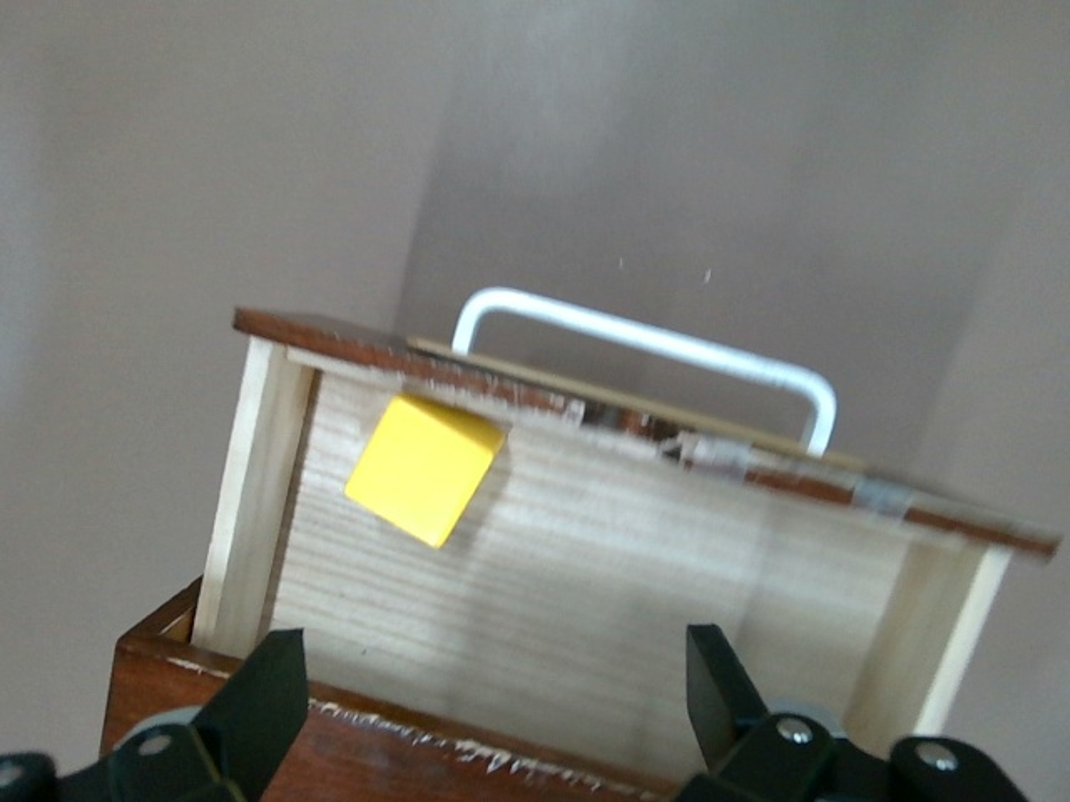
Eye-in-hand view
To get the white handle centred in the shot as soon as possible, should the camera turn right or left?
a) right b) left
a) right
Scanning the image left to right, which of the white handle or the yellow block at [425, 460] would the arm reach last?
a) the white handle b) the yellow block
a) the white handle
